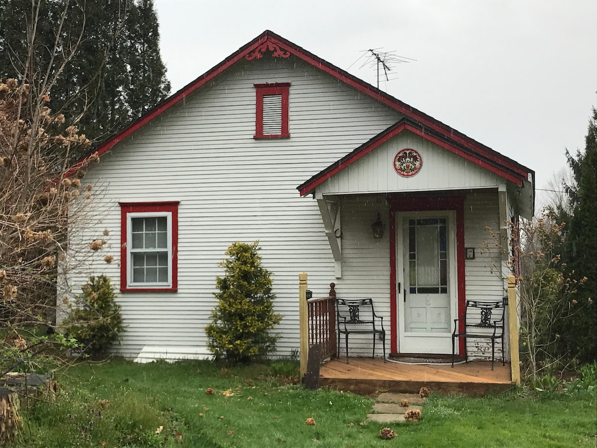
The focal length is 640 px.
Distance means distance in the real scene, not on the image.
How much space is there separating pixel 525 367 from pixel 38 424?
7.05 metres

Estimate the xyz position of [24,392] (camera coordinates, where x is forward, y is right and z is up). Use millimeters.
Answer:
(6266, -2678, -1642)

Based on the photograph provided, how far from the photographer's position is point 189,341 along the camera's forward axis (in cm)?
1175

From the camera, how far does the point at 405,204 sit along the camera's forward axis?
10711 mm

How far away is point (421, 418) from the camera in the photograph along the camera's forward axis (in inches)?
283

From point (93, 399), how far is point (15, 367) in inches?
49.9

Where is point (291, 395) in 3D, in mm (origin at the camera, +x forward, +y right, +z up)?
(8398, -88, -2253)

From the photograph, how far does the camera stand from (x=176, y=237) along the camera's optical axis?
11883 millimetres

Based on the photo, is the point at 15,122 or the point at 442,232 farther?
the point at 442,232

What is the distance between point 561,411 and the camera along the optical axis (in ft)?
24.2

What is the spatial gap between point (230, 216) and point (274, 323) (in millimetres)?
2237

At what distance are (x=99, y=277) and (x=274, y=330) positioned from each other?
3.29 meters

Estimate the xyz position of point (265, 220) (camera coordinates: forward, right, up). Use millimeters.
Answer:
(11531, -586, 67)

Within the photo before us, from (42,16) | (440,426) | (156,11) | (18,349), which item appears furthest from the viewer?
(156,11)

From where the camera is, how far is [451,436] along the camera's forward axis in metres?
6.36

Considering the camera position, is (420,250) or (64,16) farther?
(420,250)

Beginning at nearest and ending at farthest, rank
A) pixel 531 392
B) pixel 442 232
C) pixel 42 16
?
pixel 531 392 → pixel 442 232 → pixel 42 16

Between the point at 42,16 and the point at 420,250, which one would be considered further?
the point at 42,16

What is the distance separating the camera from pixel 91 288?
11.3 m

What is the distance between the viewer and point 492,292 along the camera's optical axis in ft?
34.0

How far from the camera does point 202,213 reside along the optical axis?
1184 centimetres

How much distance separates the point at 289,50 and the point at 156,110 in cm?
268

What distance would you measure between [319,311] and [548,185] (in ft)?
126
